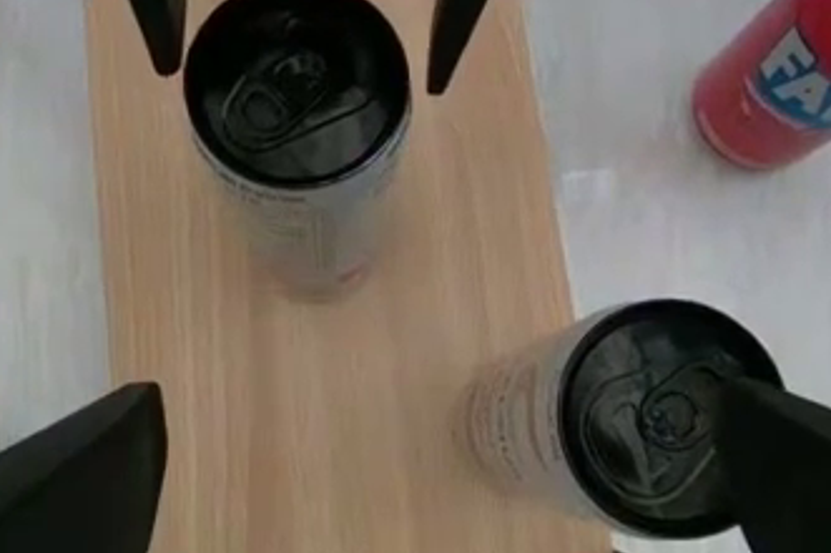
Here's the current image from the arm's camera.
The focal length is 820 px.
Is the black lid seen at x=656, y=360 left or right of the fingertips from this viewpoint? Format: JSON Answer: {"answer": "right"}
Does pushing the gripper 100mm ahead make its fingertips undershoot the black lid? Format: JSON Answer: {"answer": false}
